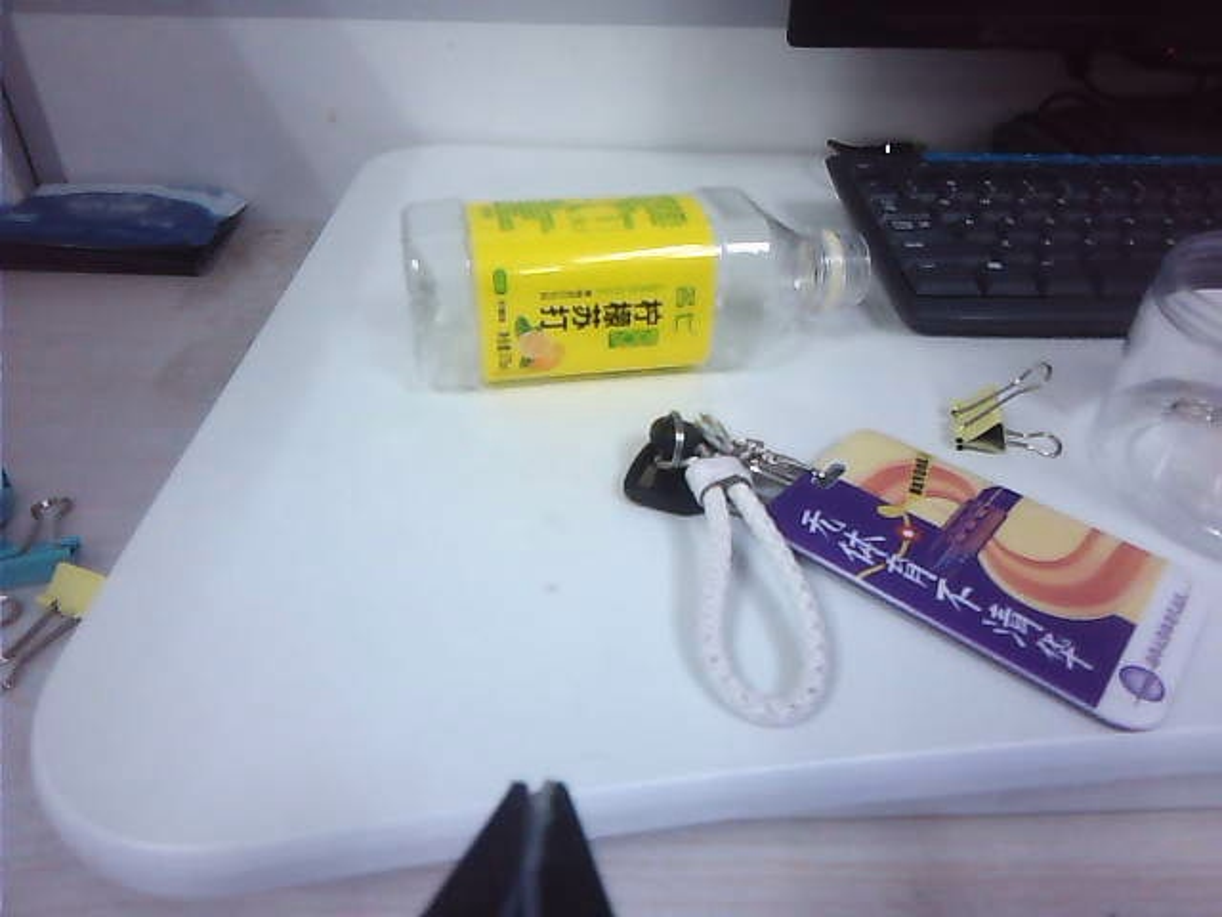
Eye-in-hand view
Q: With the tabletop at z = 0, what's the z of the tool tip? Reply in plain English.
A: The fingertips are 8.3 cm off the tabletop.
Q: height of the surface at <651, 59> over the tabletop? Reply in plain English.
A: The surface at <651, 59> is 5.1 cm above the tabletop.
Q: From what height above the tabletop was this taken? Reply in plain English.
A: The lens's height over the tabletop is 17.0 cm.
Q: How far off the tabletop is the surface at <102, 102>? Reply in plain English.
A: Relative to the tabletop, the height of the surface at <102, 102> is 1.7 cm.
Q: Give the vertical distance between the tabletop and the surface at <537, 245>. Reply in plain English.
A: Measured up from the tabletop, the surface at <537, 245> is at 5.4 cm.
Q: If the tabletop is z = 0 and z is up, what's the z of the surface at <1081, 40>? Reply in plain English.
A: The surface at <1081, 40> is 8.5 cm above the tabletop.
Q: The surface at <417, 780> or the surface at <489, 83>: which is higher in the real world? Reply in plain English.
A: Of the surface at <417, 780> and the surface at <489, 83>, the surface at <489, 83> is higher.
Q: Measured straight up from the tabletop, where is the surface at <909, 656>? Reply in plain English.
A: Relative to the tabletop, the height of the surface at <909, 656> is 0.0 cm.
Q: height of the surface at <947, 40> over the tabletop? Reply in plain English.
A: The surface at <947, 40> is 8.2 cm above the tabletop.
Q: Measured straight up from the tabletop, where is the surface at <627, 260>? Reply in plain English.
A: The surface at <627, 260> is 5.0 cm above the tabletop.
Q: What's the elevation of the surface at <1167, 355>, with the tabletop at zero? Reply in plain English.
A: Measured up from the tabletop, the surface at <1167, 355> is at 4.8 cm.
